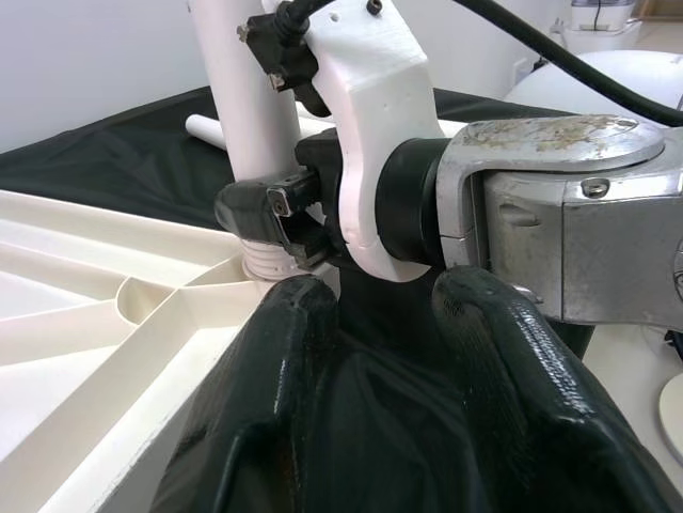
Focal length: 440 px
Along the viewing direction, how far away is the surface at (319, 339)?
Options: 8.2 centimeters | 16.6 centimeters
8.2 centimeters

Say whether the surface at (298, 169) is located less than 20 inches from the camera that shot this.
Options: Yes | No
Yes

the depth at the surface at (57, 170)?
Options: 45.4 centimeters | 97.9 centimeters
45.4 centimeters

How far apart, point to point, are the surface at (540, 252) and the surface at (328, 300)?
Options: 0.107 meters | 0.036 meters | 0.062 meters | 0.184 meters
0.062 meters

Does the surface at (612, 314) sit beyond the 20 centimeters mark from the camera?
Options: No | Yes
No

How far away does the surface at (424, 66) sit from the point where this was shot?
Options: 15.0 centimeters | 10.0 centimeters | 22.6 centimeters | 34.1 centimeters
15.0 centimeters

